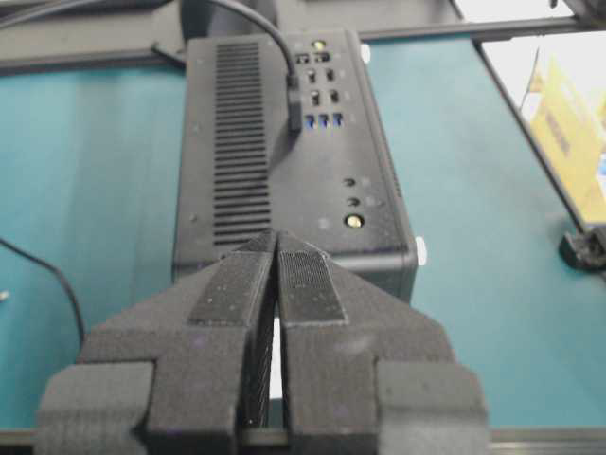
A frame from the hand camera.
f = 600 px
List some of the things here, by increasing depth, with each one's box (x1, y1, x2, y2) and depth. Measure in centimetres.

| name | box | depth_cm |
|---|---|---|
| black cable | [0, 0, 302, 132] | 34.5 |
| black cable | [0, 238, 85, 349] | 51.7 |
| black plastic clamp | [560, 227, 606, 272] | 53.4 |
| yellow box | [530, 57, 606, 225] | 67.6 |

